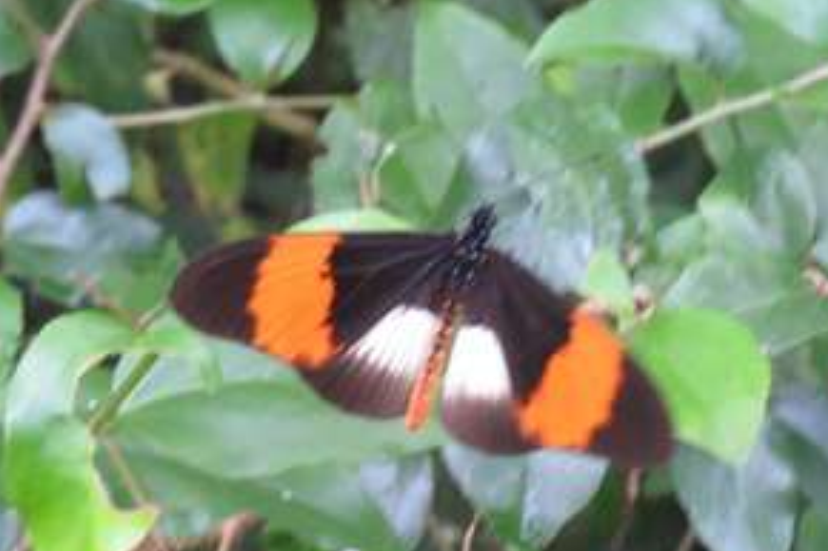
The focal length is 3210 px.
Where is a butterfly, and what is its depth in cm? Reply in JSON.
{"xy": [435, 338], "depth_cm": 44.2}
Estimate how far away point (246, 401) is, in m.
0.439
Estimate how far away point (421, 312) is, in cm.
44.8
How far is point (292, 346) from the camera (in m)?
0.435
